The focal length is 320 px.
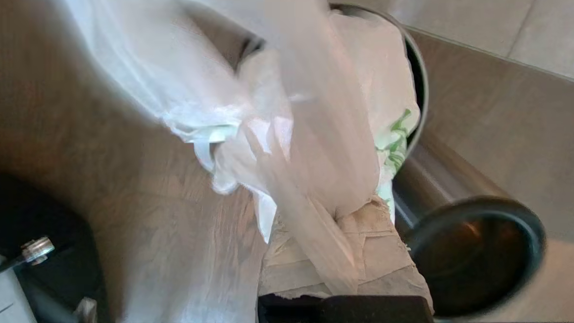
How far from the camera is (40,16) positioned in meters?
0.532

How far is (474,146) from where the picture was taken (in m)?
0.724

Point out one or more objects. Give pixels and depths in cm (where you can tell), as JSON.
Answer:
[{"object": "bag", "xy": [295, 113]}, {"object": "bin", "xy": [438, 191], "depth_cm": 40.8}]

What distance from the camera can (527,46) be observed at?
652mm

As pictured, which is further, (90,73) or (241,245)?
(241,245)

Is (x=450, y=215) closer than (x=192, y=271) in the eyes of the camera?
Yes

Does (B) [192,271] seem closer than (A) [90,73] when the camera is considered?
No

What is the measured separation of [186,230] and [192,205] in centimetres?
6.9

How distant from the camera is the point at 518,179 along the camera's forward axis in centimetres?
77.0

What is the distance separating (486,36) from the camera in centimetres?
63.1

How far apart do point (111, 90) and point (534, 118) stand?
90.3 centimetres

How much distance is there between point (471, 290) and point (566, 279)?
73.0 cm

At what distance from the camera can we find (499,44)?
0.641 meters

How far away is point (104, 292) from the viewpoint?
2.296 feet

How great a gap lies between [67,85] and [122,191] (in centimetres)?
22.3

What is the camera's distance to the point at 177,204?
0.684 m

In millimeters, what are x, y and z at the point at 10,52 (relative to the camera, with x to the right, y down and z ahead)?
(-465, -184, 548)

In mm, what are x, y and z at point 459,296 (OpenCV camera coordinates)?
(265, 208, 475)
